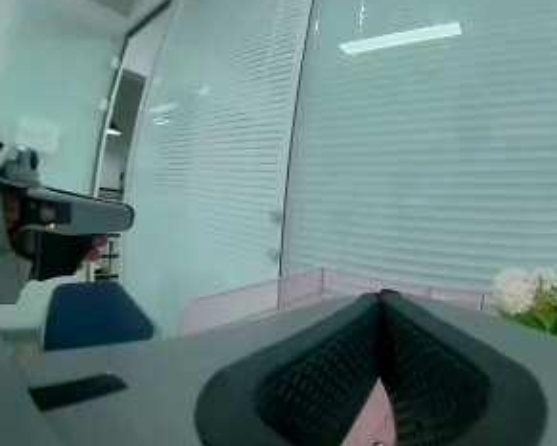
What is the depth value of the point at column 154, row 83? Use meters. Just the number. 1.42
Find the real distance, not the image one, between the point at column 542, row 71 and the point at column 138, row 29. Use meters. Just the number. 2.54
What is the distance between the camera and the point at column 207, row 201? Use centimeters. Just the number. 100
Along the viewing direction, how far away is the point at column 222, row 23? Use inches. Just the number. 41
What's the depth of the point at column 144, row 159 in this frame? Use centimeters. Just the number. 139
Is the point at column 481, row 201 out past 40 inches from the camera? nope
